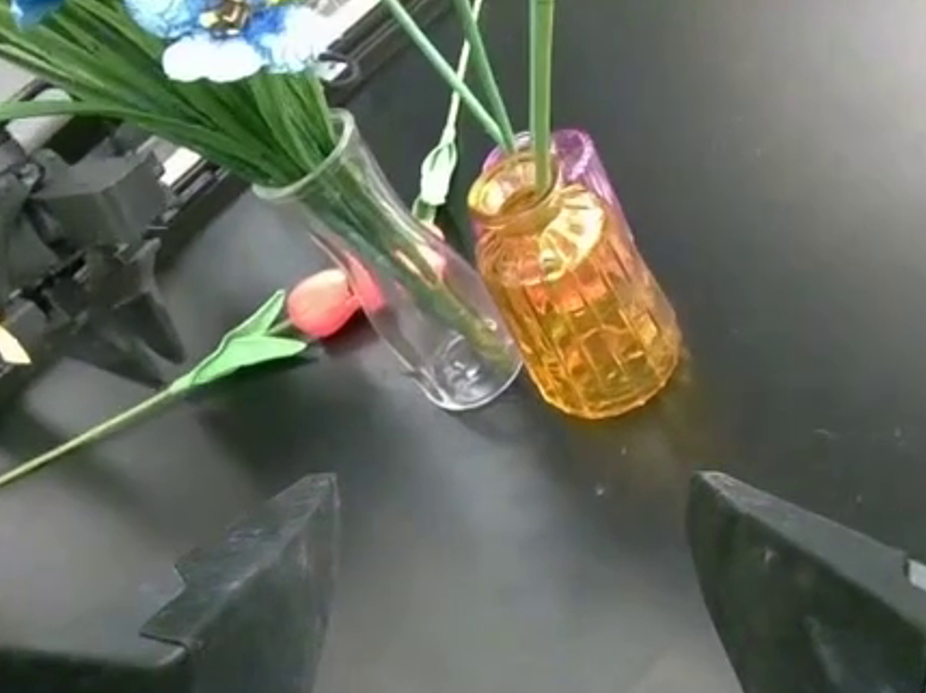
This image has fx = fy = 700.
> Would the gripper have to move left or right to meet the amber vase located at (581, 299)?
Pretty sure it's right.
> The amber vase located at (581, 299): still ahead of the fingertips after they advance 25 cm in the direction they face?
No
